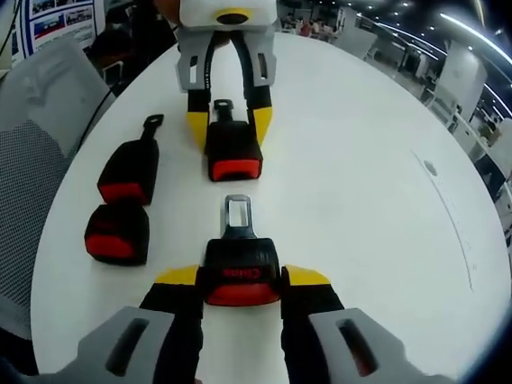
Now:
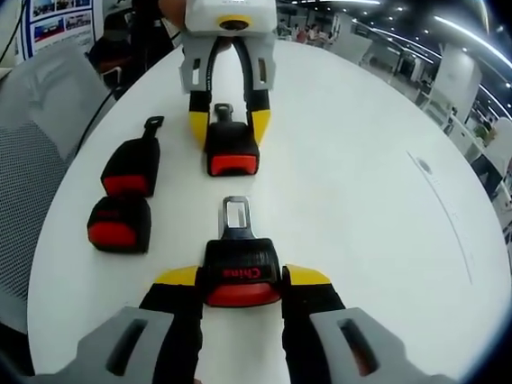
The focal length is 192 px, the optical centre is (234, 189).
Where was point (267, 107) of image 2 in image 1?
[268, 104]
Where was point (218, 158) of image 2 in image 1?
[219, 162]
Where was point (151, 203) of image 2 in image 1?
[150, 211]
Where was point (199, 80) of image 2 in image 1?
[197, 78]
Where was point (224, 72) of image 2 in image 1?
[224, 68]
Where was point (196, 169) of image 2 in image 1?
[197, 173]
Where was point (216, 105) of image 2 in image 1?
[216, 102]
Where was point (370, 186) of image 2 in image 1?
[376, 190]
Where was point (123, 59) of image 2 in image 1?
[125, 53]
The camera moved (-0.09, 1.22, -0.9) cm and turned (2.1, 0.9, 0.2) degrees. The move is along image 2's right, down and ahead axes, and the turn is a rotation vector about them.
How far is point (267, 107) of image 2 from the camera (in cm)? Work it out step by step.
Same point in image 1: (268, 104)
Lens distortion: too large to triangulate
Depth by eye ≈ 19.5 cm
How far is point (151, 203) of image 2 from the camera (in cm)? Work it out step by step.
Same point in image 1: (150, 211)
Lens distortion: too large to triangulate
Depth by eye ≈ 17.7 cm
